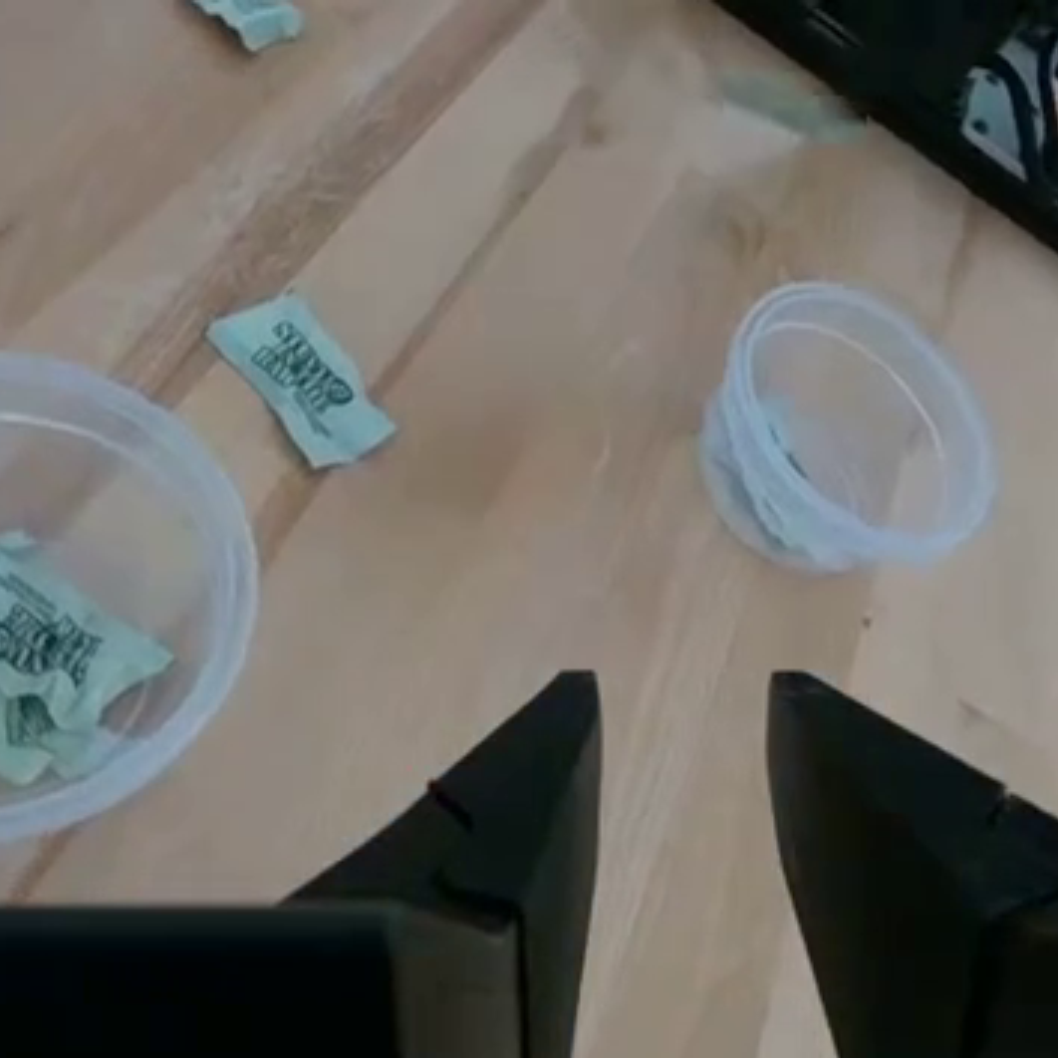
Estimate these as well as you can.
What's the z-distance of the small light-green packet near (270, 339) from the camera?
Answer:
29.9 cm
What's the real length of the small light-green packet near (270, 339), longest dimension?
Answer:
5.9 cm
